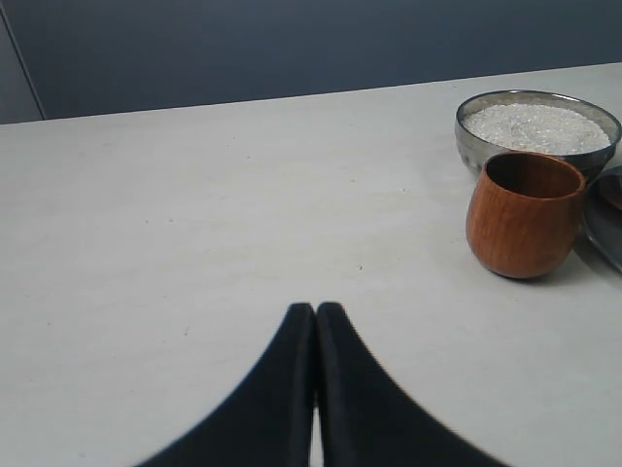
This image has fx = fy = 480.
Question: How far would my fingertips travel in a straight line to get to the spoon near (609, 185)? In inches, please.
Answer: 16.0 inches

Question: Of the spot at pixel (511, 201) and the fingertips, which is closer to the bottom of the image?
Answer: the fingertips

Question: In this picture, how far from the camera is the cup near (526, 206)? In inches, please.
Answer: 12.4 inches

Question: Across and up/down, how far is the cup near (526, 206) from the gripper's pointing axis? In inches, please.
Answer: right by 5.5 inches; down by 1.4 inches

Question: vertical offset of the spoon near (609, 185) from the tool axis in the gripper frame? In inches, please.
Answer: down by 2.2 inches

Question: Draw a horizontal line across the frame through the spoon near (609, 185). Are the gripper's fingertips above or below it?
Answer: below

